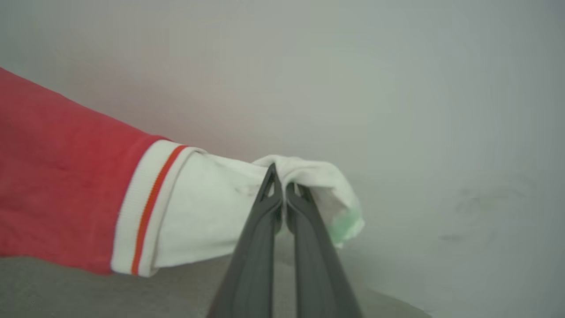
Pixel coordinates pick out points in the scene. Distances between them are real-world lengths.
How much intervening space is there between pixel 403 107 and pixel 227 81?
9.15 inches

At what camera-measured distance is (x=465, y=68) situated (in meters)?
0.239

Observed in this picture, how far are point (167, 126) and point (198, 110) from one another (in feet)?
0.221

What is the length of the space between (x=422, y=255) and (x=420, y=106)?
11.16 inches

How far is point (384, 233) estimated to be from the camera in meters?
0.379

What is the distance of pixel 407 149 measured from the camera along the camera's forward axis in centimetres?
30.7

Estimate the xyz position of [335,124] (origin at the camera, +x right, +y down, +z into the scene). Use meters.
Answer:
(0.074, -0.045, 0.300)

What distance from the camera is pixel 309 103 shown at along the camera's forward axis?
11.37 inches

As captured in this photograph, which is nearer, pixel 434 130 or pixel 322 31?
pixel 322 31

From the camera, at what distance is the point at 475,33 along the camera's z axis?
21.9 cm

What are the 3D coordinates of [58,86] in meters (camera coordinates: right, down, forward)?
(-0.360, -0.113, 0.327)

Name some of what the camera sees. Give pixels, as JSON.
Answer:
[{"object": "garment", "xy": [58, 190]}]

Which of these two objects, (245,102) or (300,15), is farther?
(245,102)

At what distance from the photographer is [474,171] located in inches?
12.23

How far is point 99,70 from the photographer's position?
30.2cm

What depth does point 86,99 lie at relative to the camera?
333 millimetres

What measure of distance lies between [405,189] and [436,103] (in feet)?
0.467

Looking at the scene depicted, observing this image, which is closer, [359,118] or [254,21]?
[254,21]
